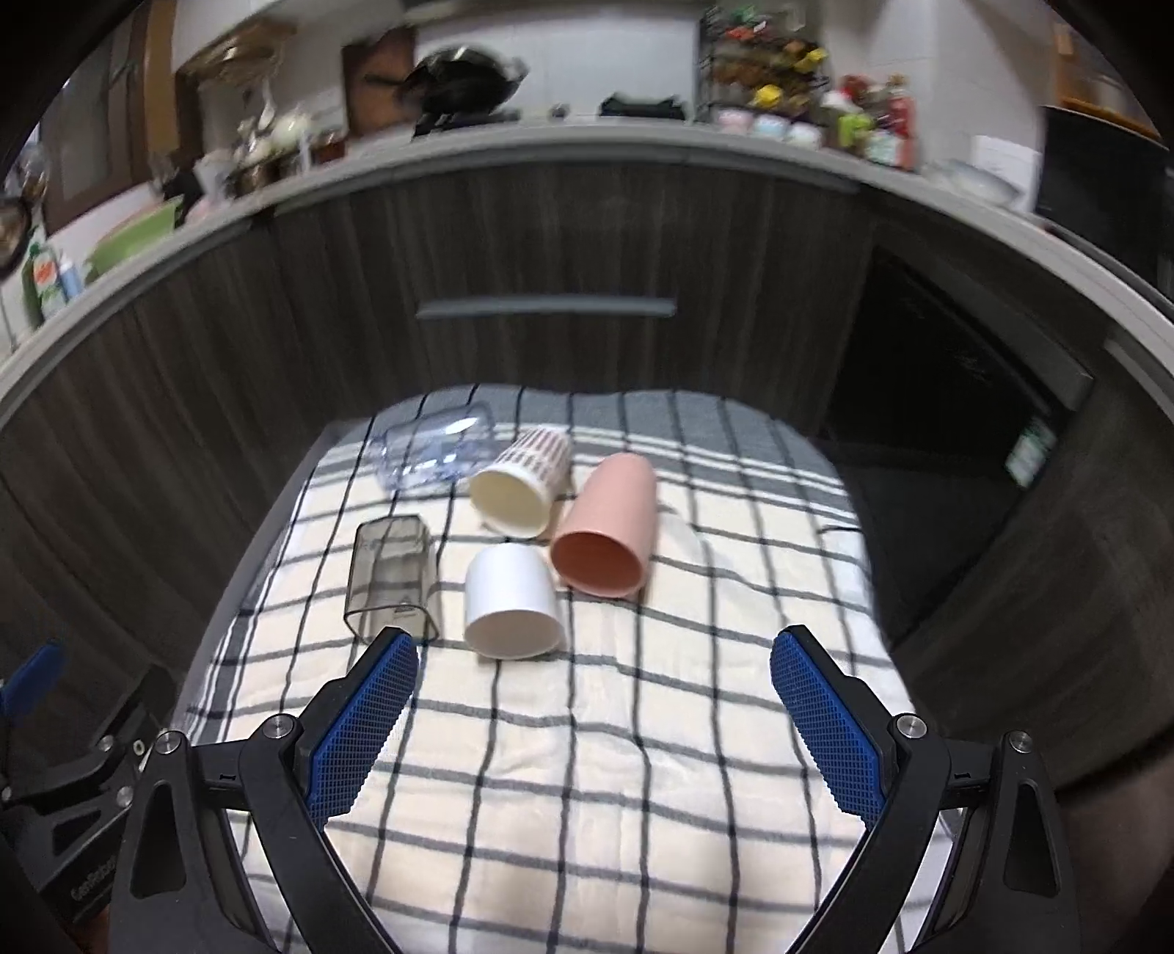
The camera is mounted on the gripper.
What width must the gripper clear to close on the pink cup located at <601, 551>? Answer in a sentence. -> It's about 0.066 m across.
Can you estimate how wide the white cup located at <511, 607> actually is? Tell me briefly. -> Around 0.060 m across.
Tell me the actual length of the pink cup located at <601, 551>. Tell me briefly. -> 0.119 m or so.
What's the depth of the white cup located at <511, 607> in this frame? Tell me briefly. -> About 0.272 m.
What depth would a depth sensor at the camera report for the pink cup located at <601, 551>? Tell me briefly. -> 0.351 m.
